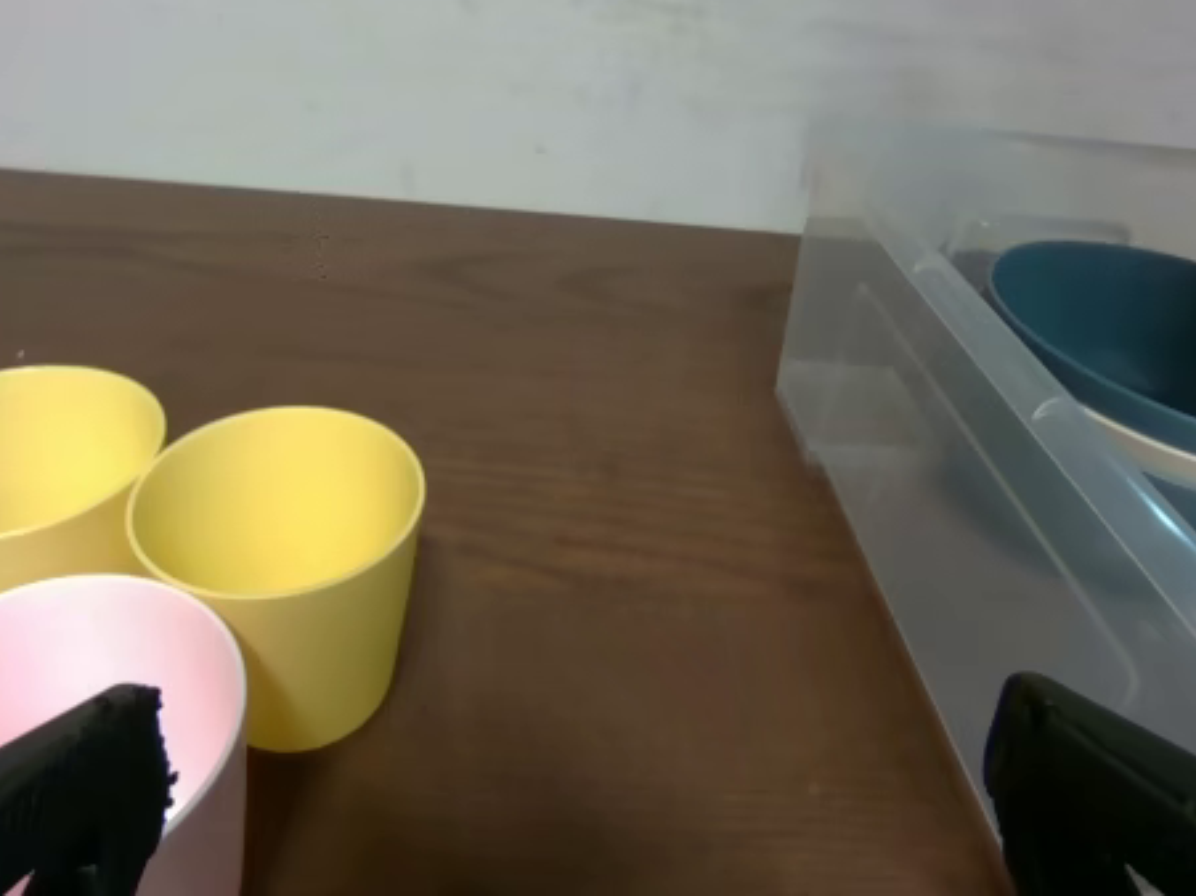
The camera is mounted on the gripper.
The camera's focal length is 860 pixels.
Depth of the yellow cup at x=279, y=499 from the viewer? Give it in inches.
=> Approx. 10.8 in.
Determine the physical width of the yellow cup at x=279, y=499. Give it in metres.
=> Approx. 0.063 m.
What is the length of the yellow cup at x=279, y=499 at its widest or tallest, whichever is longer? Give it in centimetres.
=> Approx. 9.5 cm.
